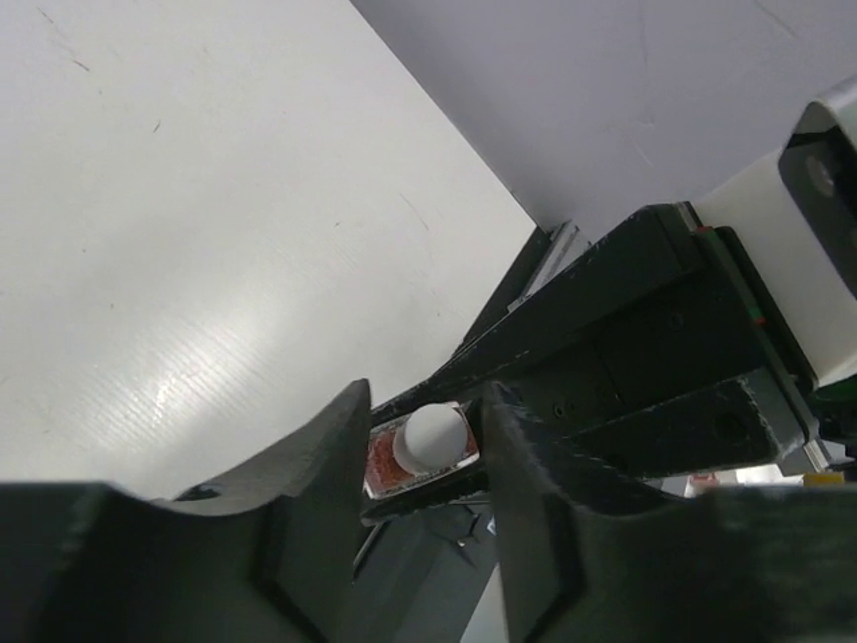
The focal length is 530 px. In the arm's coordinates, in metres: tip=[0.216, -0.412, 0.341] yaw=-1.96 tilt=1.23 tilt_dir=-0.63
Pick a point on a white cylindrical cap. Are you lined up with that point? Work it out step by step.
White cylindrical cap: at (430, 442)
Where the gripper would land if lowered straight down: (198, 442)
Gap right in the image ≈ -0.006 m (measured in the arm's xy plane; from this camera angle, the point appears right of the landing spot)
Gap up in the image ≈ -0.015 m
Image right, in the arm's axes = (cos(yaw), sin(yaw)) = (cos(-1.96), sin(-1.96)) = (-0.379, -0.925)
Image up, in the arm's axes = (-sin(yaw), cos(yaw)) = (0.925, -0.379)
Move = gap right × image right + gap up × image up = -0.006 × (-0.379, -0.925) + (-0.015) × (0.925, -0.379) = (-0.012, 0.011) m
Goal = tip + move = (0.216, -0.412) + (-0.012, 0.011) = (0.204, -0.401) m
Length of the move = √((-0.012)² + 0.011²) = 0.016 m
Lined up (within 0.02 m)? 0.016 < 0.02, so yes
